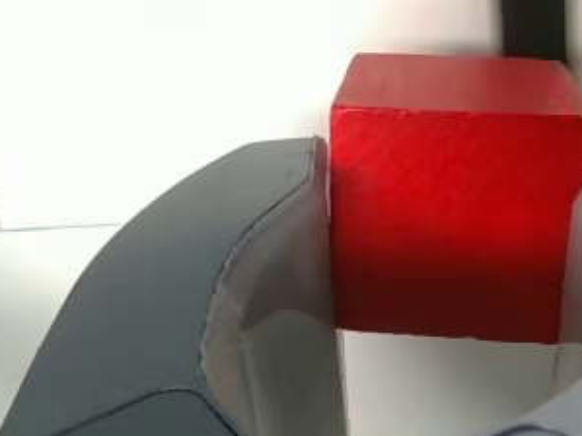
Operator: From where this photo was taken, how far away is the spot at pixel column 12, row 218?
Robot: 24.5 cm
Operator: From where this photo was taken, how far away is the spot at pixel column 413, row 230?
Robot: 11.5 cm
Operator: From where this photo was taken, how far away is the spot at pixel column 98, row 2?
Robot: 20.4 cm
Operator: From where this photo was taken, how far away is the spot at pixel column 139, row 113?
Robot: 21.7 cm
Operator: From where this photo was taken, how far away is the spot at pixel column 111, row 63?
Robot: 21.2 cm
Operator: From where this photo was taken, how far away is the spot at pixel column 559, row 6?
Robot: 18.0 cm
